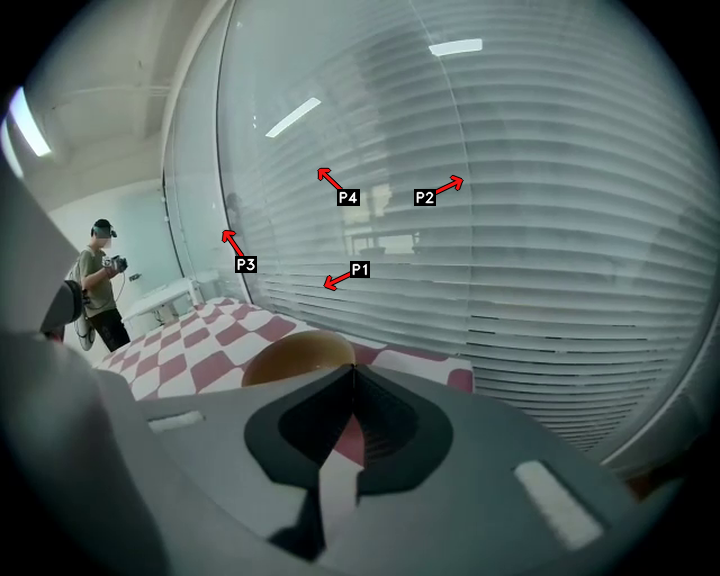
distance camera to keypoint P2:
133 mm
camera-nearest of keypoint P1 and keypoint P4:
Keypoint P4
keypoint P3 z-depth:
386 mm
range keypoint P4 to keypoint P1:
177 mm
